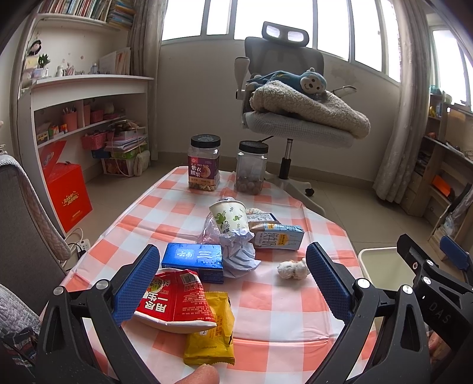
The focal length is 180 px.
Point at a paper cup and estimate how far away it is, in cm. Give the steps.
Location: (229, 214)
Endpoints: (215, 218), (245, 213)
Apparent size = √((245 − 215)² + (218 − 213)²) = 30 px
True size ≈ 6.3 cm
Distance = focal length × true size / apparent size = 180 × 6.3 / 30 = 37.8 cm
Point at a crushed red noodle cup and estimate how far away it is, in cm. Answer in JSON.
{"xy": [173, 304], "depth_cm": 21.7}
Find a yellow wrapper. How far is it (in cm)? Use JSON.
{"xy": [212, 346], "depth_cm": 18.1}
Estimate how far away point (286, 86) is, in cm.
59.6
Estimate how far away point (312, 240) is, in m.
0.412
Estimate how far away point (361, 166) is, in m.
1.319
